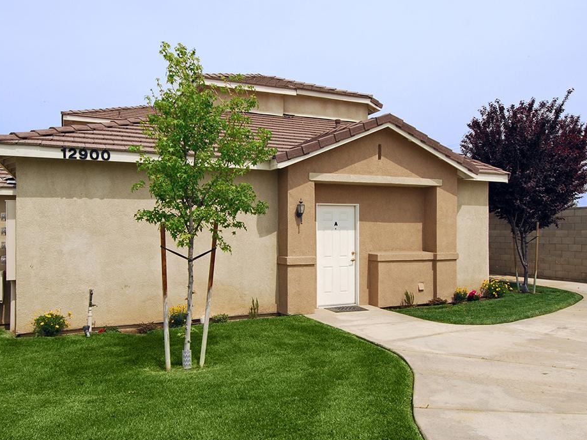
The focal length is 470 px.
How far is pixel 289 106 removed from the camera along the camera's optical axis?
15847mm

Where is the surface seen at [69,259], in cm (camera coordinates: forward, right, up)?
(866, -411, -73)

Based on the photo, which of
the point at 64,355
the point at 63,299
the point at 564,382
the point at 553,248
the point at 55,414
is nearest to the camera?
the point at 55,414

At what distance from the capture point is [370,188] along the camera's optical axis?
36.7ft

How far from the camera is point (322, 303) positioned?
10.8 meters

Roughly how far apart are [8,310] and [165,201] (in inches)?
215

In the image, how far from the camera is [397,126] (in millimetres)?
10839

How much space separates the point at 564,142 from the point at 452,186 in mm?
4190

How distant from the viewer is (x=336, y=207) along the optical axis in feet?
35.6

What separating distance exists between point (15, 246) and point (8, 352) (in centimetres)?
198

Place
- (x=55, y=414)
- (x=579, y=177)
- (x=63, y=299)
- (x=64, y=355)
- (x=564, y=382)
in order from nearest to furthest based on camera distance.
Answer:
(x=55, y=414)
(x=564, y=382)
(x=64, y=355)
(x=63, y=299)
(x=579, y=177)

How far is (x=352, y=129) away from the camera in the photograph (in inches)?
406

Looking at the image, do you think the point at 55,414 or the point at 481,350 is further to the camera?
the point at 481,350

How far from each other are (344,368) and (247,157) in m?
3.15

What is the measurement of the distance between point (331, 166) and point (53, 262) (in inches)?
230

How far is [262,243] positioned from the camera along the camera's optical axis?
10077mm

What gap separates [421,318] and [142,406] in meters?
6.32

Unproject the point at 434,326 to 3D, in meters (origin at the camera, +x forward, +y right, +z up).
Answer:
(8.87, 2.66, -2.02)

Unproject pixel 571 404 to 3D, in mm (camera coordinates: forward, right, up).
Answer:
(5020, 2980, -1979)

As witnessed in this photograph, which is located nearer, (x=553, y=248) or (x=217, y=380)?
(x=217, y=380)

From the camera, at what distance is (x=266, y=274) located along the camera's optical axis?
33.1ft

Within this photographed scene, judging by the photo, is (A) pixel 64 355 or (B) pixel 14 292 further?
(B) pixel 14 292

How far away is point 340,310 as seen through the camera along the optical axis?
1050cm
